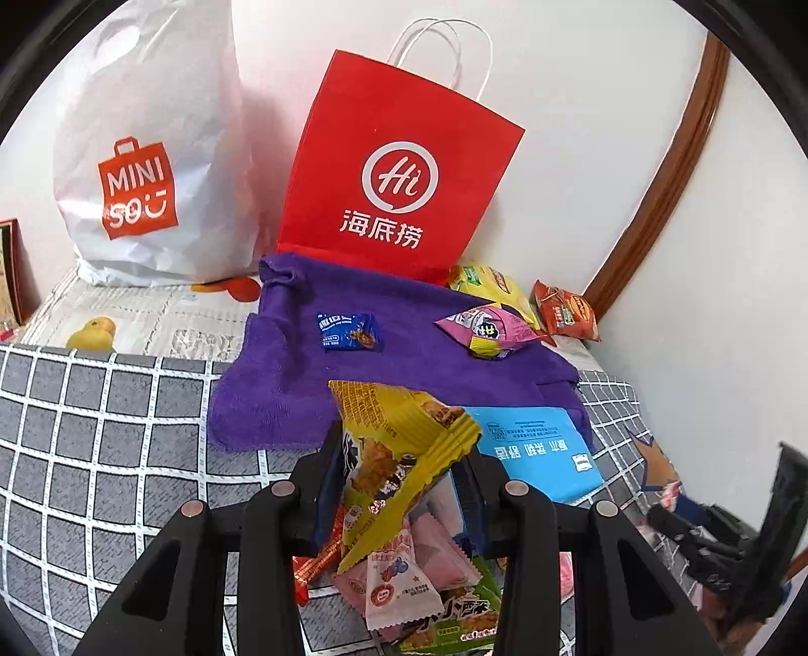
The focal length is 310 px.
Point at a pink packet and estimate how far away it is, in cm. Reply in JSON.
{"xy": [492, 328], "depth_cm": 33.7}
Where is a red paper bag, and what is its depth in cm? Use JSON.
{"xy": [398, 171], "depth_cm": 29.2}
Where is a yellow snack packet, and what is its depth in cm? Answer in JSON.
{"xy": [404, 429], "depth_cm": 9.6}
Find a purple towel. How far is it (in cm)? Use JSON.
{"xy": [313, 373], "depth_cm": 25.2}
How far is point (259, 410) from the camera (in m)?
0.18
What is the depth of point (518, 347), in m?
0.35
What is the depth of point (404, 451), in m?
0.09
